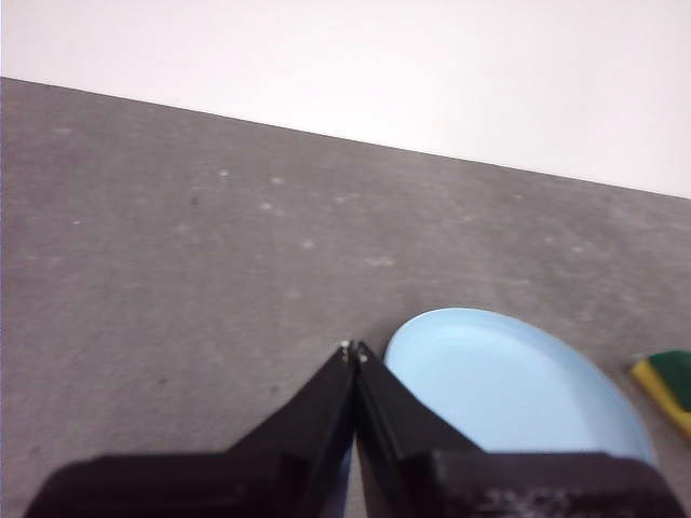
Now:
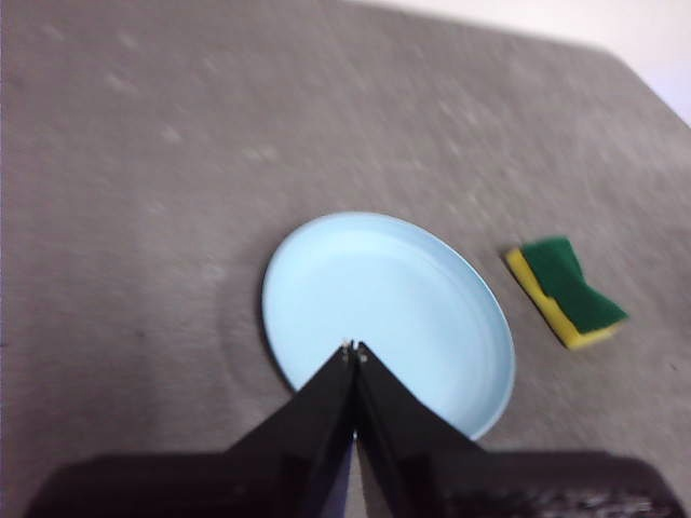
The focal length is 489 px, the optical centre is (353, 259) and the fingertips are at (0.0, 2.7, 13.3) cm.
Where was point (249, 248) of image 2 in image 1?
[371, 332]
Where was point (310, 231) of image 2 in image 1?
[426, 318]
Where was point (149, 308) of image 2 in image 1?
[284, 369]
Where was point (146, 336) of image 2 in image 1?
[280, 391]
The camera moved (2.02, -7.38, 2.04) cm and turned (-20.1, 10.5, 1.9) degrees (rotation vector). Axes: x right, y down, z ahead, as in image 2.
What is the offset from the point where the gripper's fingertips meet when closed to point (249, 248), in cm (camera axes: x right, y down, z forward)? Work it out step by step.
Match in image 1: (371, 332)
Lens distortion: small
Corrected for the turn = (371, 332) rotated by (20.1, -10.5, -1.9) degrees = (279, 159)
Disparity in y = 159 - 248 = -89 px
Pixels from centre = 159 - 259 = -100 px
Depth = (focal length * move down - pixels from centre * move ahead) / disparity = (489 * (-7.38) - (-100) * 2.04) / (-89) = (-3608.82 - (-204)) / (-89) = -3404.82 / (-89) = 38.3 cm
Right of the camera = (x - centre x) * depth / focal length = (249 - 353) * 38.3 / 489 = -8.1 cm
Down from the camera = (y - centre y) * depth / focal length = (248 - 259) * 38.3 / 489 = -0.9 cm
From the fingertips = (right, down, depth) - fingertips = (-8.1, -0.9, 38.3) - (0.0, 2.7, 13.3) = (-8.1, -3.6, 25.0) cm
Between the fingers? no
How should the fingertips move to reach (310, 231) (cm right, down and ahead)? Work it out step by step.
Match in image 1: (426, 318)
Lens distortion: small
Corrected for the turn = (426, 318) rotated by (20.1, -10.5, -1.9) degrees = (335, 143)
Disparity in y = 143 - 231 = -88 px
Pixels from centre = 143 - 259 = -116 px
Depth = (focal length * move down - pixels from centre * move ahead) / disparity = (489 * (-7.38) - (-116) * 2.04) / (-88) = (-3608.82 - (-236.64)) / (-88) = -3372.18 / (-88) = 38.3 cm
Right of the camera = (x - centre x) * depth / focal length = (310 - 353) * 38.3 / 489 = -3.4 cm
Down from the camera = (y - centre y) * depth / focal length = (231 - 259) * 38.3 / 489 = -2.2 cm
From the fingertips = (right, down, depth) - fingertips = (-3.4, -2.2, 38.3) - (0.0, 2.7, 13.3) = (-3.4, -4.9, 25.0) cm
Between the fingers? no
